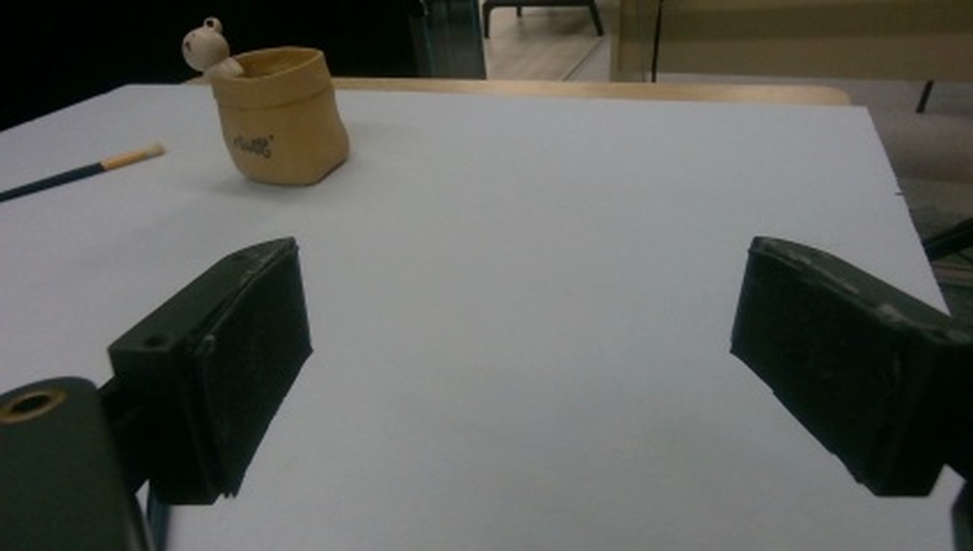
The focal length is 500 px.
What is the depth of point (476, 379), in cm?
20.0
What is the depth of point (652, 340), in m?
0.205
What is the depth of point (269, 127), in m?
0.326
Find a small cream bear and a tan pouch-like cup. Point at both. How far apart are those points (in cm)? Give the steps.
Small cream bear: at (205, 42), depth ≈ 31.0 cm
Tan pouch-like cup: at (285, 134), depth ≈ 32.9 cm
Offset across the image ≈ 6.8 cm
Depth offset = 32.9 − 31.0 = 1.9 cm
Total distance = √(offset across the image² + depth offset²) = √(6.8² + 1.9²) = 7.1 cm
